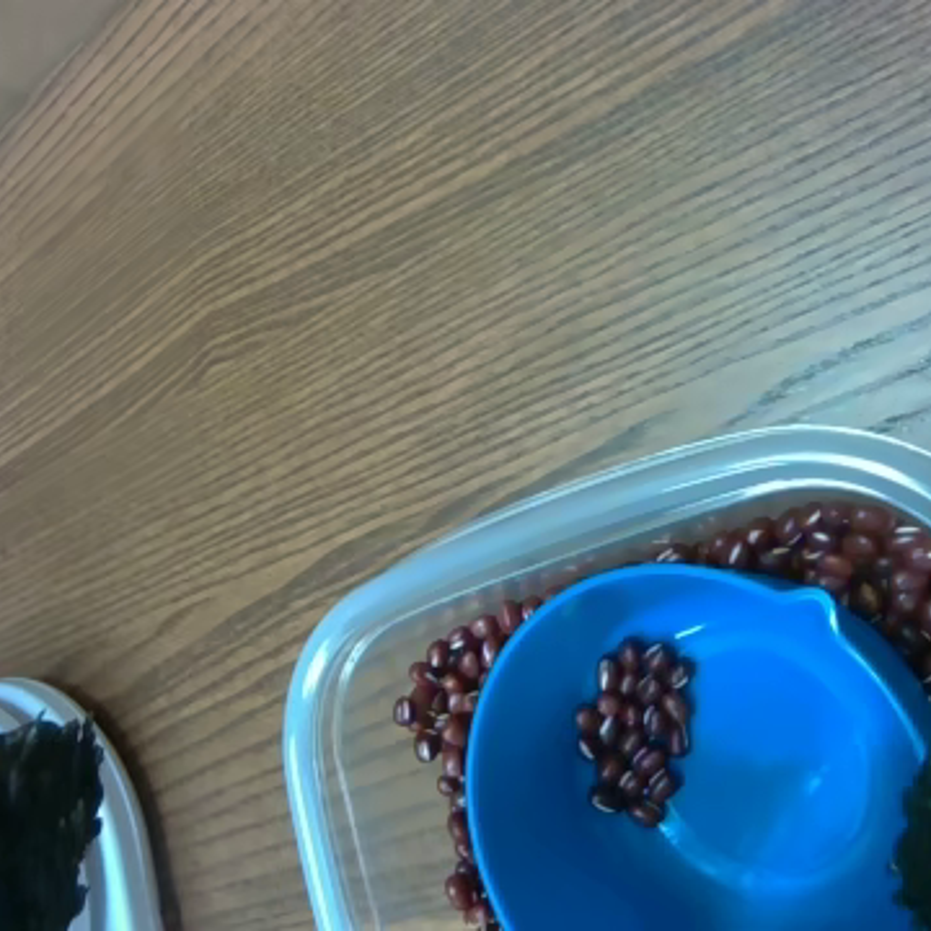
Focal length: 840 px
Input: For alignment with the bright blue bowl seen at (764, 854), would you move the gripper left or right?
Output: To reach the bright blue bowl, the hand has to go right.
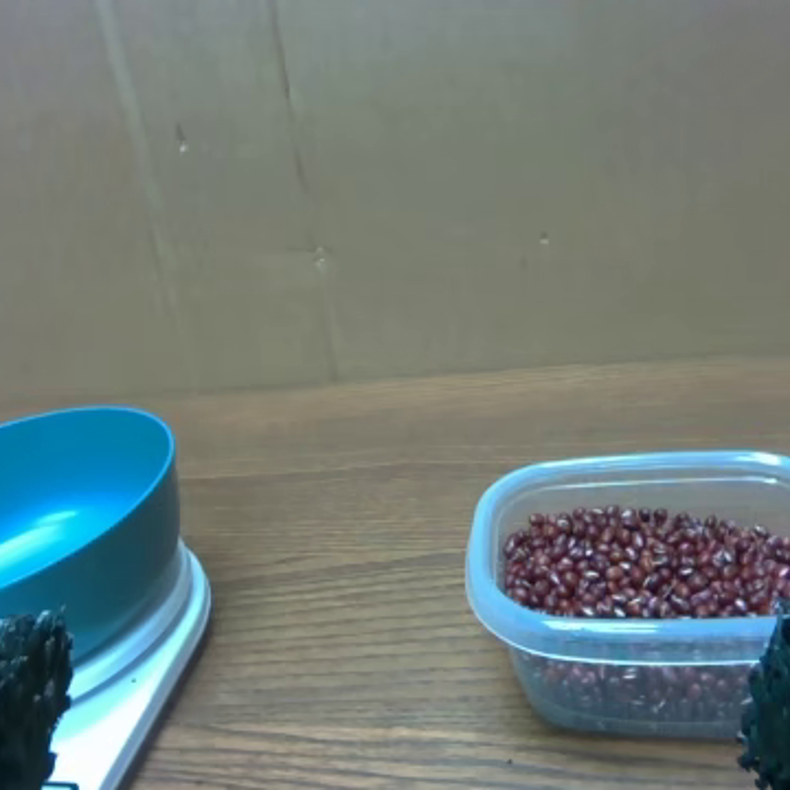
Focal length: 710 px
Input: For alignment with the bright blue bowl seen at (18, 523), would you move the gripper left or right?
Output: To reach the bright blue bowl seen at (18, 523), the hand has to go left.
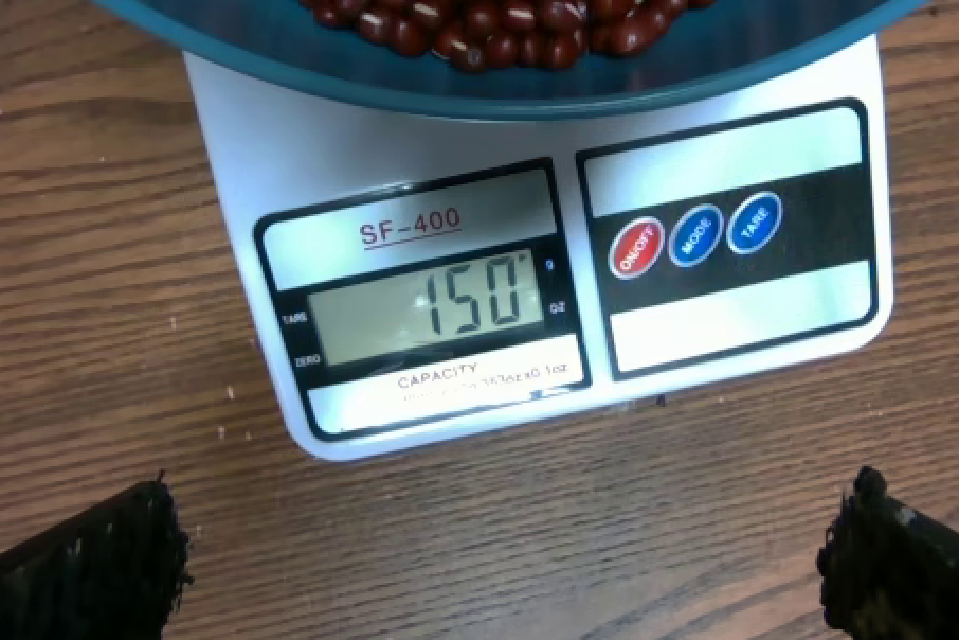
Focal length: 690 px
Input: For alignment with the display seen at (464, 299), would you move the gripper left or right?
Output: To reach the display seen at (464, 299), the hand has to go left.
